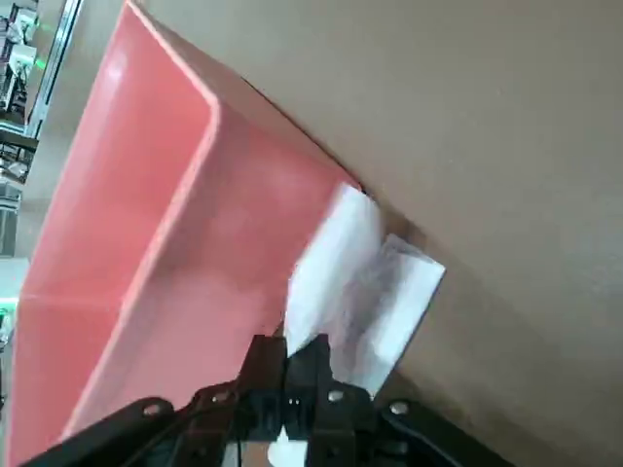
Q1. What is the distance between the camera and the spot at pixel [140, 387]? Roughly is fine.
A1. approx. 20 cm

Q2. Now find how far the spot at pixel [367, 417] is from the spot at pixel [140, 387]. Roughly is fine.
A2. approx. 15 cm

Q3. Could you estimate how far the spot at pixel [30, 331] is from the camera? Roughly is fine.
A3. approx. 36 cm

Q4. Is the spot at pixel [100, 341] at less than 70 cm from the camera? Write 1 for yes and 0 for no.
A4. 1

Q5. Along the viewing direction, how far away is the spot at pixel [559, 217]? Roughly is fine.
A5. approx. 14 cm

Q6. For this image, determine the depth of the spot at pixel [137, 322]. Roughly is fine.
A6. approx. 17 cm

